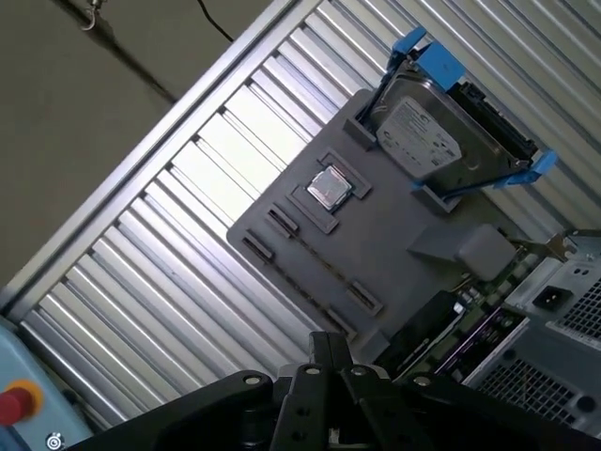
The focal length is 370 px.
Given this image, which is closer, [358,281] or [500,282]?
[500,282]

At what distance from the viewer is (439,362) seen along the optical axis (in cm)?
37.7

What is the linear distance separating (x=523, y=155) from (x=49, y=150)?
1.28 m

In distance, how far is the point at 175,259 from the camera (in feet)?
1.24

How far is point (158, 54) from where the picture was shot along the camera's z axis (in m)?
1.10

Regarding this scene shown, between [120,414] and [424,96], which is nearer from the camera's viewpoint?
[424,96]

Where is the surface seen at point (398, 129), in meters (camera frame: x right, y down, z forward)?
(0.079, -0.081, 0.299)

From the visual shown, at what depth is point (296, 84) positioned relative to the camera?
0.38 metres

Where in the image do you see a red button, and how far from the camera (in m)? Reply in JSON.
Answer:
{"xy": [14, 404], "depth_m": 0.321}

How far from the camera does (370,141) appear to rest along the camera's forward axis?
336 mm

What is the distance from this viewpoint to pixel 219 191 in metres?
0.38

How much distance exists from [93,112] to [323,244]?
1.05m

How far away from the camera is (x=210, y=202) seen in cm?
37.7

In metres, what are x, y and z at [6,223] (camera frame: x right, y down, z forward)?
(-0.903, -0.019, 1.124)

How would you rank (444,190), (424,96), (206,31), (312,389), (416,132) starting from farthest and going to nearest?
(206,31) > (444,190) > (416,132) > (424,96) > (312,389)

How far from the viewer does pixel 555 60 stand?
1.229 ft

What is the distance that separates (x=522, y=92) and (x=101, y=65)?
1158mm
